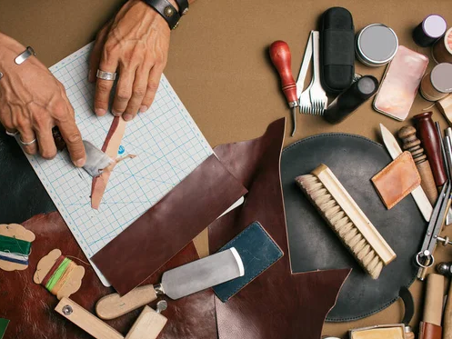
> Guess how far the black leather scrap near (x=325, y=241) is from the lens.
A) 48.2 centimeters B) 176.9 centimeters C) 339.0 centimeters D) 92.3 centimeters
D
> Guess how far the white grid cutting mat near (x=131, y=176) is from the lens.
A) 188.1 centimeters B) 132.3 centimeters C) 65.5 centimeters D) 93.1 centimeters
D
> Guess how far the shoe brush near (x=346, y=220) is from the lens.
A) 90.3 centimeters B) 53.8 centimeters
A
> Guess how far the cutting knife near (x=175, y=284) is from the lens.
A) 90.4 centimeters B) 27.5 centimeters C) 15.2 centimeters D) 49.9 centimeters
A
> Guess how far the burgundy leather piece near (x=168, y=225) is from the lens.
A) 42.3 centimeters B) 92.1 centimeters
B
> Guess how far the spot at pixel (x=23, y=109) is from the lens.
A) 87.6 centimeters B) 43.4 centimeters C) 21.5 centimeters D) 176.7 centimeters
A
